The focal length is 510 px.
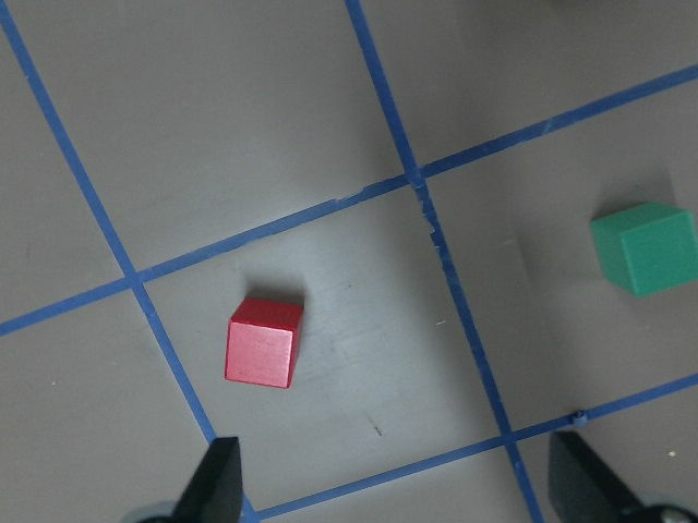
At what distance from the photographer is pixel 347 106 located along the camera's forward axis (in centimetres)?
37.0

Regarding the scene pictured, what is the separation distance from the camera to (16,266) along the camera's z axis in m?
0.404

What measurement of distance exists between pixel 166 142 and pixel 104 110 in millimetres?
50

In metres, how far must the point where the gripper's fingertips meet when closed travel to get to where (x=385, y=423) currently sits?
0.283

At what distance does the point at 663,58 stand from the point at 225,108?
317 millimetres

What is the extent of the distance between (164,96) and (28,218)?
5.76 inches

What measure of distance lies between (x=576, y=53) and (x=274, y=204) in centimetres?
24.4

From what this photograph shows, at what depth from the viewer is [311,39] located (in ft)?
1.181

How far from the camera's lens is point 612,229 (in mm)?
357

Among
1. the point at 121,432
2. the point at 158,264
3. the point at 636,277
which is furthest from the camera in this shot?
the point at 121,432

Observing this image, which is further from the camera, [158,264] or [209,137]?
[158,264]

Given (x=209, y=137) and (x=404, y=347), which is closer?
(x=209, y=137)

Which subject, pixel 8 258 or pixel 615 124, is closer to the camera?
pixel 615 124

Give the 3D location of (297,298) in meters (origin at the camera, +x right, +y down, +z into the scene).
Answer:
(-0.044, 0.028, 0.407)

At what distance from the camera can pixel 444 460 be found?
0.439m

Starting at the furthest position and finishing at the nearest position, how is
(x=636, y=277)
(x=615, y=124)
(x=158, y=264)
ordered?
(x=158, y=264) > (x=615, y=124) > (x=636, y=277)

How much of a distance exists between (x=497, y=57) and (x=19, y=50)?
0.346 m

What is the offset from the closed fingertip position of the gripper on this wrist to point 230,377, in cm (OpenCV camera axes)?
(-10.1, 2.6, 20.8)

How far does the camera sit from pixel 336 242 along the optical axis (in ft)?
1.295

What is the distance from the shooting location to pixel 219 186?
1.266ft

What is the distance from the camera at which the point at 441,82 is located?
36.5 centimetres

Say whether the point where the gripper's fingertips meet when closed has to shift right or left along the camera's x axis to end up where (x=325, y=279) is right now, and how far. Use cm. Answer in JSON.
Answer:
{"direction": "left", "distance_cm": 3.3}

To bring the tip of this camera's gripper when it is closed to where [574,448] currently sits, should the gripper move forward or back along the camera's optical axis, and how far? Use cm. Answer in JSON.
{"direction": "back", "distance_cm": 2.9}

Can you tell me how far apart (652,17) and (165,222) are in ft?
1.261

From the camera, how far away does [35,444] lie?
0.443 metres

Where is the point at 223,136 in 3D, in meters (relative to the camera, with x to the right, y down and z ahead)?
(-0.096, -0.095, 0.377)

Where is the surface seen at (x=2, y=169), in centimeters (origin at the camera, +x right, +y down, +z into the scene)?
(-26.7, -7.2, 38.6)
